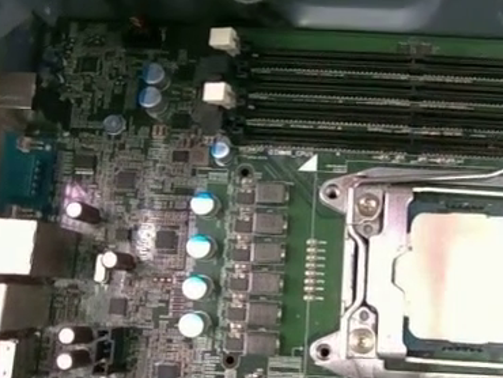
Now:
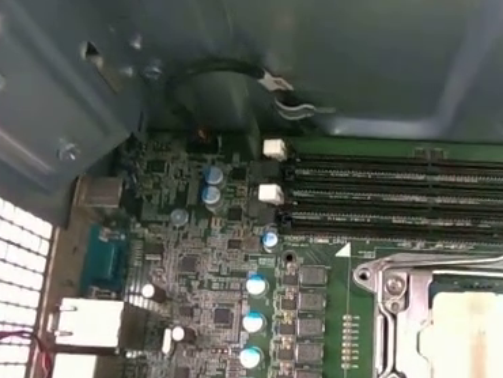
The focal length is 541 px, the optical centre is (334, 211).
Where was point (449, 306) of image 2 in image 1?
[431, 230]
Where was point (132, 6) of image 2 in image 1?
out of view
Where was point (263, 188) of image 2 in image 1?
[208, 87]
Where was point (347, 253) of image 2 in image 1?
[313, 167]
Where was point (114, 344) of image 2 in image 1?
[27, 271]
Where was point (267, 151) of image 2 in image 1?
[214, 42]
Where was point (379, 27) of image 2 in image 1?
out of view
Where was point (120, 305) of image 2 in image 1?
[32, 225]
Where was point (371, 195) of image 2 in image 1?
[343, 98]
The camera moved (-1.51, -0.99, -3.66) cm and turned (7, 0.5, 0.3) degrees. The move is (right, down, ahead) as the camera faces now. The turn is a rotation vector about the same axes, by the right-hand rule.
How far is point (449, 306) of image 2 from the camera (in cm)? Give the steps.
Same point in image 1: (431, 230)
Lens distortion: small
Corrected for the turn = (431, 230) rotated by (-7, -0.5, -0.3) degrees = (428, 296)
Disparity in x = 428 − 449 = -21 px
Pixels from centre = 428 − 334 = 94 px
Depth = (focal length × move right − pixels from centre × move ahead) ÷ disparity = (541 × (-1.51) − 94 × (-3.66)) ÷ (-21) = (-816.91 − (-344.04)) ÷ (-21) = -472.87 ÷ (-21) = 22.5 cm
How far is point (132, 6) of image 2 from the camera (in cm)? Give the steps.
Same point in image 1: out of view, so can't triangulate
Estimated depth ≈ 16.6 cm
